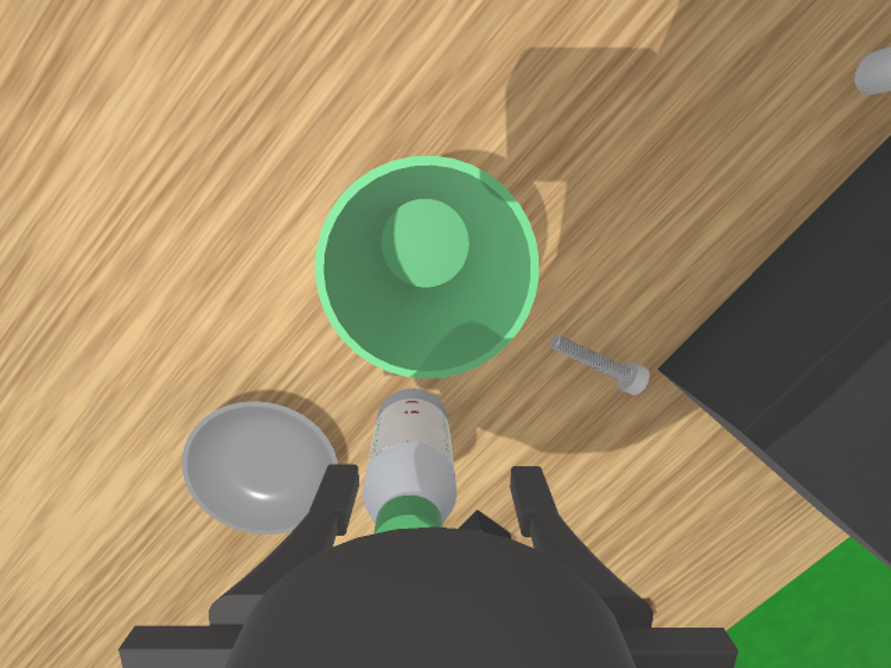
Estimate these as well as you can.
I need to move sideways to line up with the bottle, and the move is 0.5 in to the left.
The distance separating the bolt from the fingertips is 6.8 in.
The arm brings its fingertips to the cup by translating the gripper 0.2 in to the left, 2.1 in up and 5.1 in forward.
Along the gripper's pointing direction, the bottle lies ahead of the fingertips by 2.1 in.
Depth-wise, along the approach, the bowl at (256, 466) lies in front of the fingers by 5.0 in.
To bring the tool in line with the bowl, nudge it left.
